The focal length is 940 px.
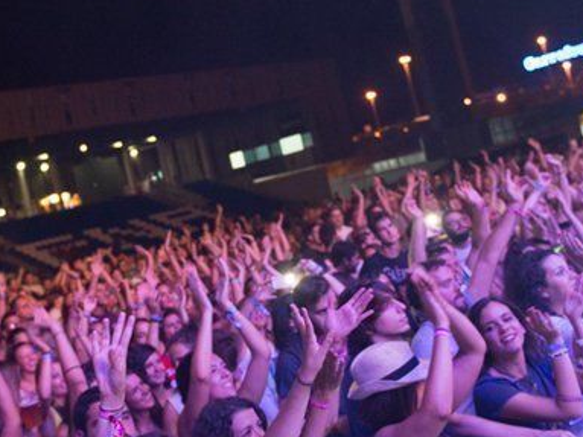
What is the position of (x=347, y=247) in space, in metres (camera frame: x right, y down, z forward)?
(0.43, 0.22, 7.41)

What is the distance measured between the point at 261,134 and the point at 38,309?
44.1 metres

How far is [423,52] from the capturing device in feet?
198

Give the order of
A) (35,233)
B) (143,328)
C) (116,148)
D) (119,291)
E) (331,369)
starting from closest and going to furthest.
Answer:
(331,369), (143,328), (119,291), (35,233), (116,148)

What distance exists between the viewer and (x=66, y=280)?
14.2m

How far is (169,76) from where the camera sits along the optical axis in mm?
42515

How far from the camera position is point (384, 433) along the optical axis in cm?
339

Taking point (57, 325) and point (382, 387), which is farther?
point (57, 325)

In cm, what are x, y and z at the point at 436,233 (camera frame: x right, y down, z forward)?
(147, 15, 992)

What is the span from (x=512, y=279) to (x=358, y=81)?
199ft

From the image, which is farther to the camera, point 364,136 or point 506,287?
point 364,136

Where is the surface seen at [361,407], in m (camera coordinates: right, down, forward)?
(0.24, 0.67, 3.46)

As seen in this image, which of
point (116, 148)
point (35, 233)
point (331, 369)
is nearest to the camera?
point (331, 369)

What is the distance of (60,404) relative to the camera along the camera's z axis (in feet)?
18.0

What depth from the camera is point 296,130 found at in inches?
1893

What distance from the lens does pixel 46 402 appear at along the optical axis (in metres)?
5.33

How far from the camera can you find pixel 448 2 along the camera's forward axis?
2440 inches

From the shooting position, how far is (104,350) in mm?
2941

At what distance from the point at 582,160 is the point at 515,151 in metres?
22.4

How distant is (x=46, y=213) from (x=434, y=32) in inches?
1211

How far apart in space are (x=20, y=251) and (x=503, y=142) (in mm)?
25893

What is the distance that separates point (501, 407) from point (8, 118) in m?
36.6

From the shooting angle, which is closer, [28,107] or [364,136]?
[28,107]
